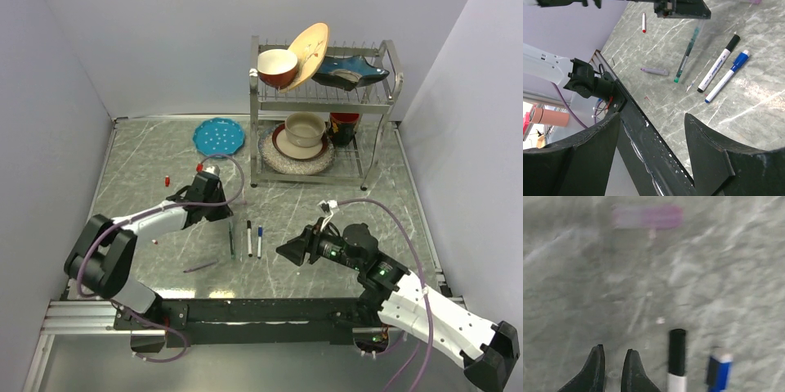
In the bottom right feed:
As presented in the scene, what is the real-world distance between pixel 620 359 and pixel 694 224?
108mm

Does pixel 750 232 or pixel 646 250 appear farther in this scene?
pixel 750 232

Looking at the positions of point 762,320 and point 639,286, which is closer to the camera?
point 639,286

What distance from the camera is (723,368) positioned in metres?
0.219

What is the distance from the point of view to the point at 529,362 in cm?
16.3

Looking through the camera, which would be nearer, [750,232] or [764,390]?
[750,232]

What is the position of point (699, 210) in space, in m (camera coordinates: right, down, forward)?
(0.028, -0.051, 0.196)

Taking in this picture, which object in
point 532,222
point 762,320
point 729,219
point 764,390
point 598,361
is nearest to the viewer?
point 598,361

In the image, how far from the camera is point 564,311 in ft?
0.548

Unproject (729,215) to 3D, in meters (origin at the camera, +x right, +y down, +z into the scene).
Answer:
(0.048, -0.051, 0.208)

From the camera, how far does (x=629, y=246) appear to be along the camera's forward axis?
0.584ft

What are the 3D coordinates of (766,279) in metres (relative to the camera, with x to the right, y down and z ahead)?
(0.084, -0.010, 0.238)

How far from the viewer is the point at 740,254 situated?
0.220 metres

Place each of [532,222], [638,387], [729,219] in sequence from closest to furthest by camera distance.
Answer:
[638,387], [532,222], [729,219]

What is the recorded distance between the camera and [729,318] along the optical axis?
0.750 feet

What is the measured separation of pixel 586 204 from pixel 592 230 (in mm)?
13

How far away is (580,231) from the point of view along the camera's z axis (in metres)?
0.163

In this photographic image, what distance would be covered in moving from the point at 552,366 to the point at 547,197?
0.092m

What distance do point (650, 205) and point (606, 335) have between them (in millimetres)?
80

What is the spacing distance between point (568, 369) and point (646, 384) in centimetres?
9.5

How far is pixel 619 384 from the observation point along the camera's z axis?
95mm

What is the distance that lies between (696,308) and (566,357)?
9.2cm

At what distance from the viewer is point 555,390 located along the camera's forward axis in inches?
6.85
